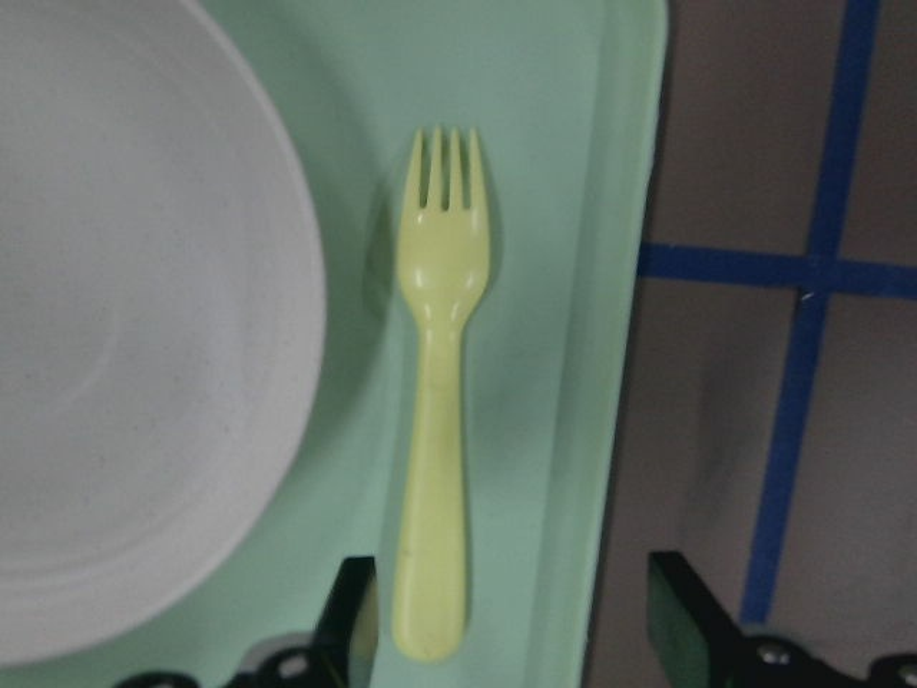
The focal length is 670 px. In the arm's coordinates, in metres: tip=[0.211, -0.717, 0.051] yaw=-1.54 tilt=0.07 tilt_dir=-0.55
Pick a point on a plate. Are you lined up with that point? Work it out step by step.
Plate: pixel (164, 273)
Going straight down, the gripper lands at: (497, 530)
Gap right in the picture ≈ -0.094 m
Gap up in the picture ≈ 0.079 m
Picture right, in the arm's axes = (cos(yaw), sin(yaw)) = (cos(-1.54), sin(-1.54)) = (0.031, -1.000)
Picture up, in the arm's axes = (-sin(yaw), cos(yaw)) = (1.000, 0.031)
Move = gap right × picture right + gap up × picture up = -0.094 × (0.031, -1.000) + 0.079 × (1.000, 0.031) = (0.076, 0.096) m
New position = tip + move = (0.211, -0.717) + (0.076, 0.096) = (0.287, -0.621) m
Distance to move = √(0.076² + 0.096²) = 0.122 m
Lined up (within 0.02 m)? 0.122 ≥ 0.02, so no
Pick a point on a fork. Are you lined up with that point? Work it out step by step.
Fork: pixel (444, 235)
Going straight down, the gripper lands at: (497, 530)
Gap right in the picture ≈ -0.014 m
Gap up in the picture ≈ 0.087 m
Picture right, in the arm's axes = (cos(yaw), sin(yaw)) = (cos(-1.54), sin(-1.54)) = (0.031, -1.000)
Picture up, in the arm's axes = (-sin(yaw), cos(yaw)) = (1.000, 0.031)
Move = gap right × picture right + gap up × picture up = -0.014 × (0.031, -1.000) + 0.087 × (1.000, 0.031) = (0.087, 0.017) m
New position = tip + move = (0.211, -0.717) + (0.087, 0.017) = (0.298, -0.700) m
Distance to move = √(0.087² + 0.017²) = 0.089 m
Lined up (within 0.02 m)? 0.089 ≥ 0.02, so no
